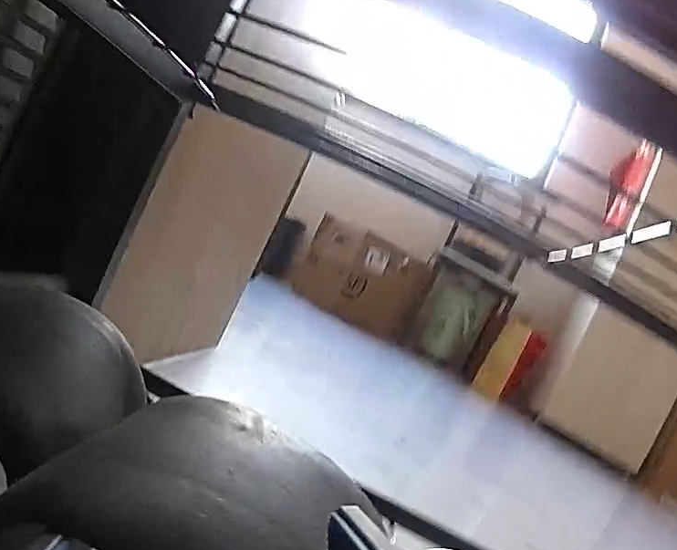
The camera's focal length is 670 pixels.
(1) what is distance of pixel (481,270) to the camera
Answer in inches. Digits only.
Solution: 108.8
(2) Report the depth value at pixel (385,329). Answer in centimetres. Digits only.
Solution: 275.5
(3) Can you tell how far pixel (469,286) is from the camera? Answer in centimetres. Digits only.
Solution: 278.9
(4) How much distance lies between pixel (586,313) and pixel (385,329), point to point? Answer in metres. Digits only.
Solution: 0.809
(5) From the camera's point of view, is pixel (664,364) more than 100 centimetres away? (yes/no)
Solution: Yes.
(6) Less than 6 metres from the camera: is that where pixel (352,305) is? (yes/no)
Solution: Yes.
